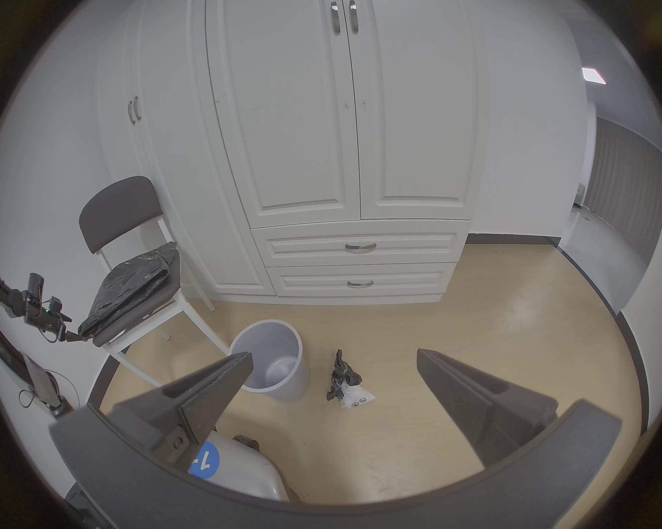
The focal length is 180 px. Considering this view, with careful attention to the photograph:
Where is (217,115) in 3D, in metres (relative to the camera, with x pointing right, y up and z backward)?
(-0.337, 0.446, -0.375)

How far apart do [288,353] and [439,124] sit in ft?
2.951

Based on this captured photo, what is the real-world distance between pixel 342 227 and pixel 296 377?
47.9 centimetres

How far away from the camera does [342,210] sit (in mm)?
556

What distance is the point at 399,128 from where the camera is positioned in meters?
0.387

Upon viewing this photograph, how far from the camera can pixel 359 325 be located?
30.12 inches

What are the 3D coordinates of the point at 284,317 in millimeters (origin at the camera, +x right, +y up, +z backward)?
(-224, -256, -842)

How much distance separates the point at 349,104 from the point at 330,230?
0.382 metres

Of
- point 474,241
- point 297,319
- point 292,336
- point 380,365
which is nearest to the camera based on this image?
point 292,336

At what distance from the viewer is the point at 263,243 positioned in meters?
0.661

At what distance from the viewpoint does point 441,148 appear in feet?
1.311

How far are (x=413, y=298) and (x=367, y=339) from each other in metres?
0.291

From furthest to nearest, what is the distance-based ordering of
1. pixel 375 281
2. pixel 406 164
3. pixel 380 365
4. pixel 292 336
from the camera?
pixel 375 281 > pixel 380 365 > pixel 292 336 > pixel 406 164

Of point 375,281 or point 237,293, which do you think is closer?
point 375,281

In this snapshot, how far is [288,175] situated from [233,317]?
770mm

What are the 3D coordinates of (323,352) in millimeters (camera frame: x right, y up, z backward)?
(-29, -354, -681)

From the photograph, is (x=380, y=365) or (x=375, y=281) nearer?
(x=380, y=365)

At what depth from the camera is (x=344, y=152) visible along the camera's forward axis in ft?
1.461

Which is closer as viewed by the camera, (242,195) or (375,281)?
(242,195)

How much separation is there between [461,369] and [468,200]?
24.81 inches

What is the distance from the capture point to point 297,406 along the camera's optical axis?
517 mm

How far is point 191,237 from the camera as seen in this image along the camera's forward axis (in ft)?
2.196

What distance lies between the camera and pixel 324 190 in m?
0.520
